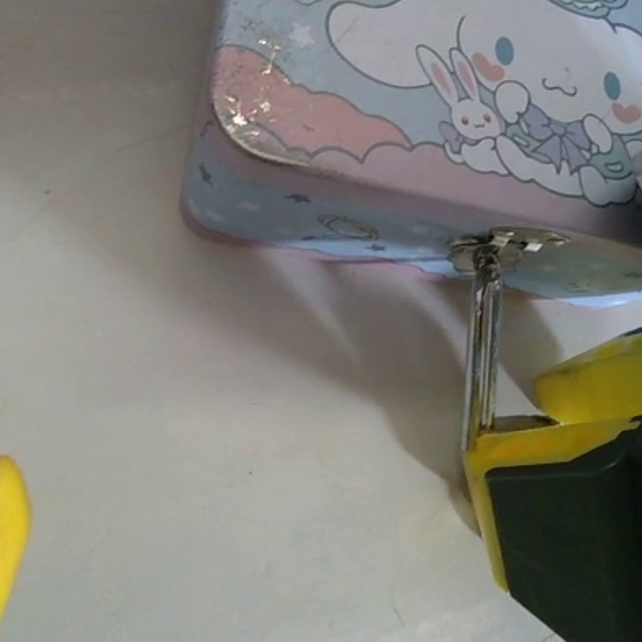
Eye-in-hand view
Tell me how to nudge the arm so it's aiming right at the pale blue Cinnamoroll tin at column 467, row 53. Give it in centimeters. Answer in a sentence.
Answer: In the plane at right angles to the fingers, the tool must move to align with the pale blue Cinnamoroll tin at column 467, row 53 by 3.0 centimeters to the right and 4.4 centimeters up.
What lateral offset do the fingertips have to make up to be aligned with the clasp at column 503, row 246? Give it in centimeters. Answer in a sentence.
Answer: The TCP must translate sideways to align with the clasp at column 503, row 246, by 4.2 centimeters to the right.
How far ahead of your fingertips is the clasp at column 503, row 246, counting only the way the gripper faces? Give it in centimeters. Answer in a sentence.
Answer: The fingertips would draw even with the clasp at column 503, row 246 after a forward move of 8.8 centimeters.
